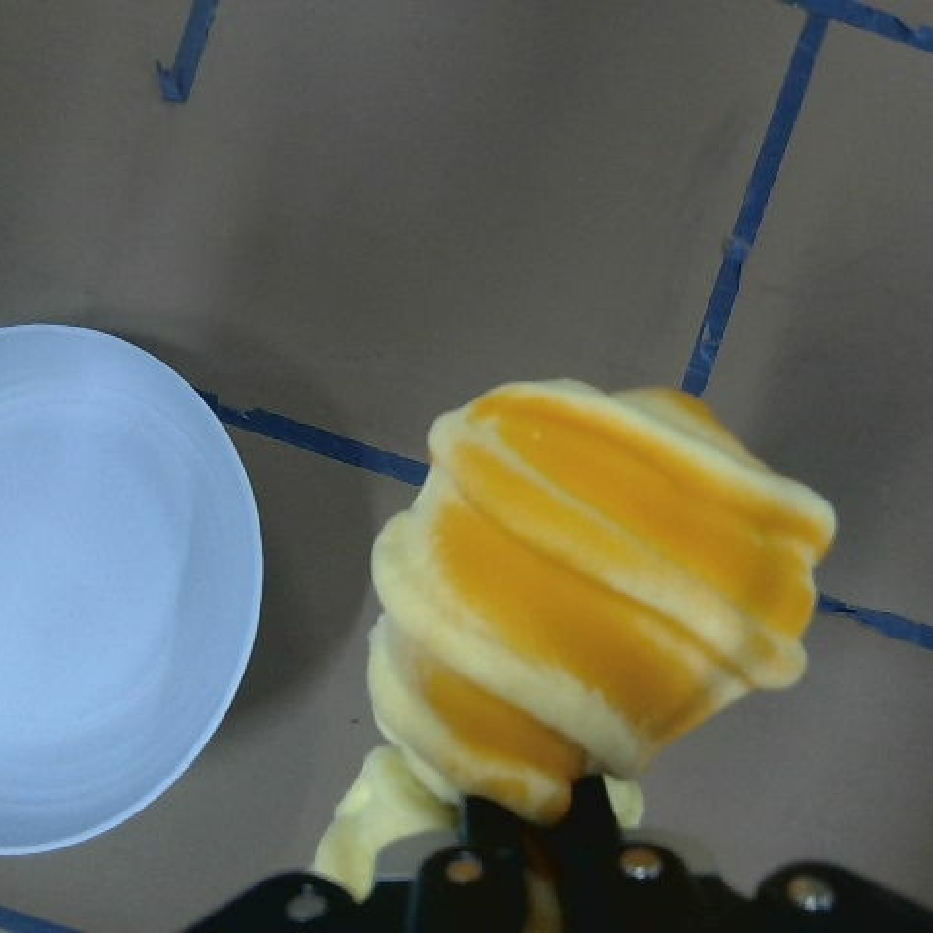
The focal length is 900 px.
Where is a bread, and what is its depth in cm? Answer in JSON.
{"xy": [601, 586], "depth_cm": 15.8}
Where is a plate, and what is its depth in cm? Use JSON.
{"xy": [30, 586], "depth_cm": 37.6}
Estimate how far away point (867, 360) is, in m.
0.378
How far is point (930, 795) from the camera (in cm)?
38.7
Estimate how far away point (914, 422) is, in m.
0.379
